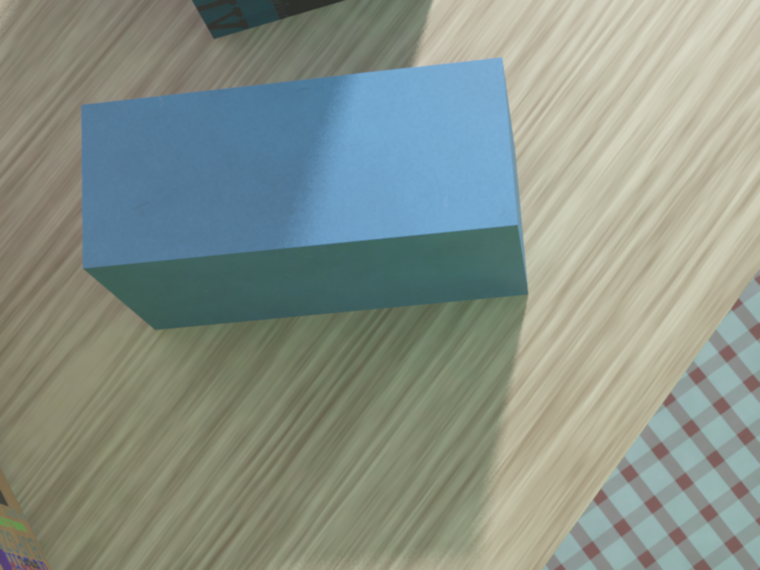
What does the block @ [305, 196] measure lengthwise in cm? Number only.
9.3
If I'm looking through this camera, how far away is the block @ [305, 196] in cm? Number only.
31.9
